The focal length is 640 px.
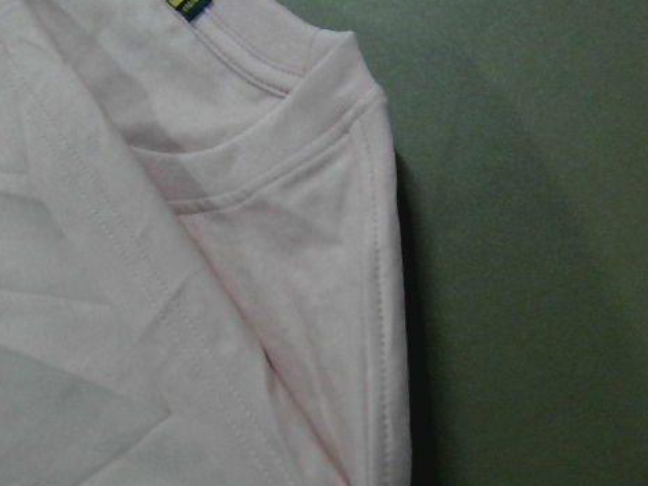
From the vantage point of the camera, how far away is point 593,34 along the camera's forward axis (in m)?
0.196

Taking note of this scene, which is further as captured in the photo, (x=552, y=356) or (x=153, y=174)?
(x=153, y=174)

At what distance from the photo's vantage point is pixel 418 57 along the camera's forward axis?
20.6 centimetres

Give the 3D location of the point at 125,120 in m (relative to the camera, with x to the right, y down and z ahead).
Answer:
(-0.069, -0.043, 0.222)

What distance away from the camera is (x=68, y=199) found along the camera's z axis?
0.715 feet

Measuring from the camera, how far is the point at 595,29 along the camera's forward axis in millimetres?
196

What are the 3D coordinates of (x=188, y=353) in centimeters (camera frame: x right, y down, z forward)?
(-4.2, 3.4, 19.6)

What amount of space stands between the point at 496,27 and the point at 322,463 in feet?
0.461

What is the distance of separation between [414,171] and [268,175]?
0.046 m

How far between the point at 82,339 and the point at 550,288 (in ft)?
0.509

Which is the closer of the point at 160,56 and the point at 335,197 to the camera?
the point at 335,197

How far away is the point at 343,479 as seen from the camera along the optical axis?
0.558 ft

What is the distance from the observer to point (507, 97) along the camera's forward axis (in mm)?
200

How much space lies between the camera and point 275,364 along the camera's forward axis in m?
0.194

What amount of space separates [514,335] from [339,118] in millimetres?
85

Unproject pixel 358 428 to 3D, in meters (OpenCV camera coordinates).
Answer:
(0.009, 0.049, 0.170)

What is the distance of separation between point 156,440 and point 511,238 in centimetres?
13.1

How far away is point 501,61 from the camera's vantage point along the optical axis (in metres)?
0.201

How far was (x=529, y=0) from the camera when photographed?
0.657 ft

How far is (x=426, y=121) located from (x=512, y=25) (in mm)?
39

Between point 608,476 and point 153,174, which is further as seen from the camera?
point 153,174
